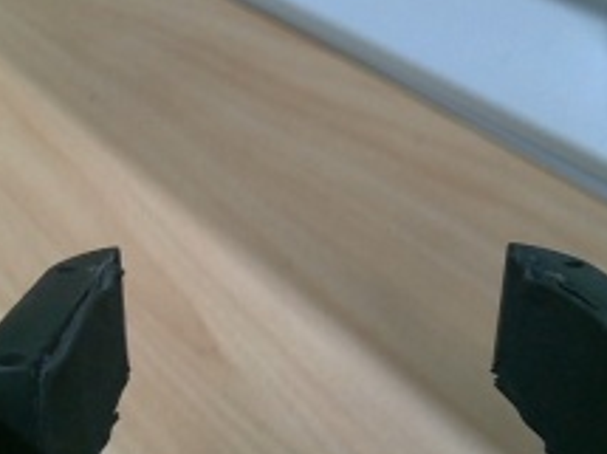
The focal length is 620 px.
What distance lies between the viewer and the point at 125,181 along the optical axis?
0.742ft

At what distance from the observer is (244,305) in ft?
0.637

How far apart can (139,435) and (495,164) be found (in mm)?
152

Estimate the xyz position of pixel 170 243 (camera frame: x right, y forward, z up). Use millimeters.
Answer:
(-46, 209, -6)

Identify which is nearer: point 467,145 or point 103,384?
point 103,384

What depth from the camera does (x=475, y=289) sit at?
19.6cm

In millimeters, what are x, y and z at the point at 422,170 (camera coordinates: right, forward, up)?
(42, 226, 20)

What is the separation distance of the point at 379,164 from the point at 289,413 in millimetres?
99

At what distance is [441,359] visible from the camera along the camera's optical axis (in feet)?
0.598

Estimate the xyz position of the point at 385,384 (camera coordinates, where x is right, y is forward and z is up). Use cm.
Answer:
(2.3, 17.8, -4.6)

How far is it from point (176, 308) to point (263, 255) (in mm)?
34

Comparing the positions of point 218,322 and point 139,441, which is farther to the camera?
point 218,322

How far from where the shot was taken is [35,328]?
0.235 feet

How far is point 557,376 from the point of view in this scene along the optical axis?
8.7 centimetres

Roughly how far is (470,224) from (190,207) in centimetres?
9.7

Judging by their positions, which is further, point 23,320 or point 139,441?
point 139,441

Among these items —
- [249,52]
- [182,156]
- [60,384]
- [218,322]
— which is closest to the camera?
[60,384]

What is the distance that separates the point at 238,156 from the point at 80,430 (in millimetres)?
167

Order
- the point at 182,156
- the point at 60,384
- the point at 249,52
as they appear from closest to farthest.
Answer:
the point at 60,384 < the point at 182,156 < the point at 249,52

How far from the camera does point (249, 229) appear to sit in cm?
21.2

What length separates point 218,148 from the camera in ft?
0.772

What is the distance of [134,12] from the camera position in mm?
291
